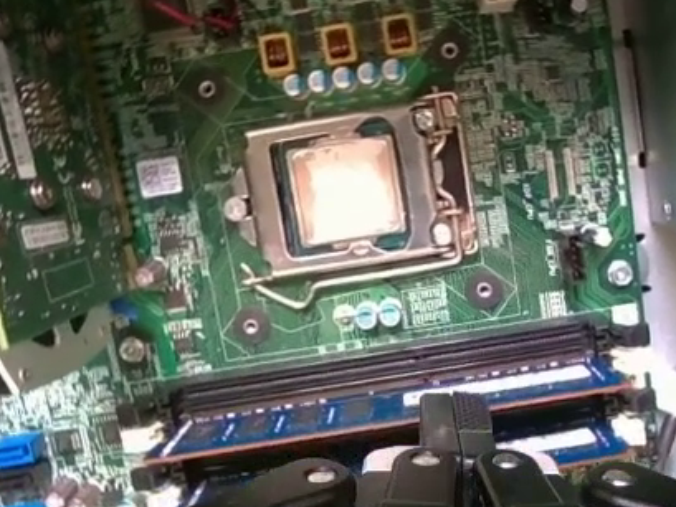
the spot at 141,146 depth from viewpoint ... 208mm
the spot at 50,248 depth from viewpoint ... 164mm
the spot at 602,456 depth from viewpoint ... 175mm
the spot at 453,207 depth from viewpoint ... 198mm
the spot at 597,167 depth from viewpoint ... 196mm
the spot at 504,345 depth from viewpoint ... 201mm
